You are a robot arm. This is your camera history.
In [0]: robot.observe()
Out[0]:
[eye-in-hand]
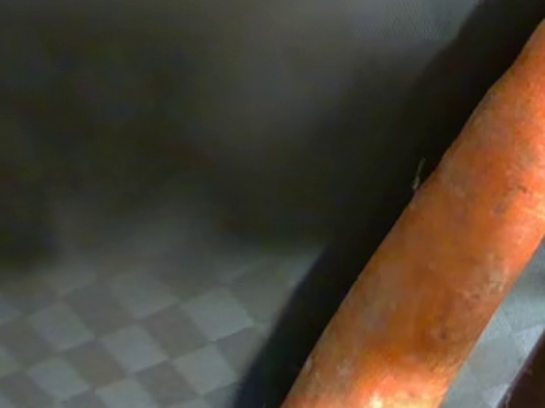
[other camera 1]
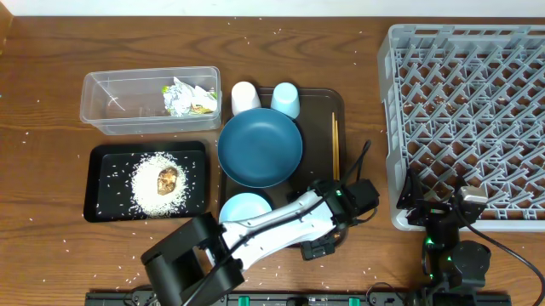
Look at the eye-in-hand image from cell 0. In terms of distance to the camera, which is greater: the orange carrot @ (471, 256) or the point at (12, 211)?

point at (12, 211)

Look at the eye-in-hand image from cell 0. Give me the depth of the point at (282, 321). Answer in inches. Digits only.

5.2

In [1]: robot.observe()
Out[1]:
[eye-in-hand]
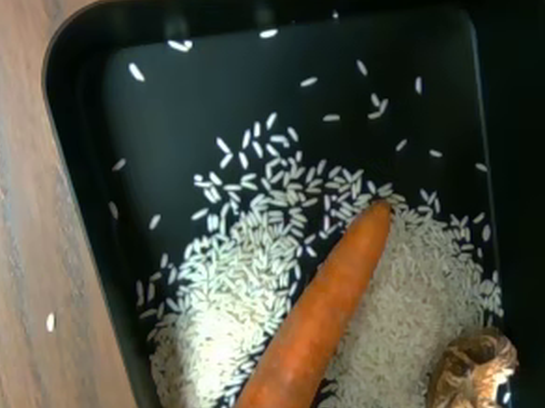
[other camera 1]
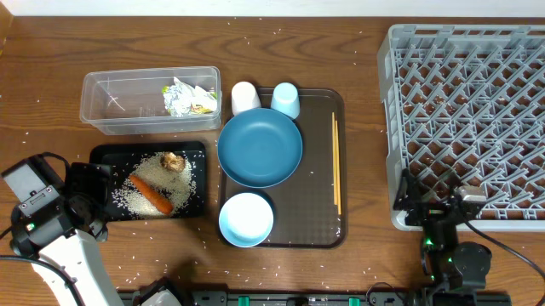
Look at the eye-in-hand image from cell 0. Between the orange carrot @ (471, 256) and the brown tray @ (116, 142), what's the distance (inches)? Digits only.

2.7

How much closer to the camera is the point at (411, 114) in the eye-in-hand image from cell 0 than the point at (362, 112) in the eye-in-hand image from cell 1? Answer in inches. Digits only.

5.8

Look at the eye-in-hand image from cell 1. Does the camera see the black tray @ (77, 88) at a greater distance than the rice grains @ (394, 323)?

No.

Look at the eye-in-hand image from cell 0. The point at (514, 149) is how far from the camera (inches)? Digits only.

3.4

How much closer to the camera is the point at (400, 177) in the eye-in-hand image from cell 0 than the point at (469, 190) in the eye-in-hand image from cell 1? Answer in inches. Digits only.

6.4

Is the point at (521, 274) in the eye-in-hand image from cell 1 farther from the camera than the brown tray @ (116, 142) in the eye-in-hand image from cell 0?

Yes.

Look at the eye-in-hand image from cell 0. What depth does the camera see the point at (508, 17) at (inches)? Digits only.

3.7

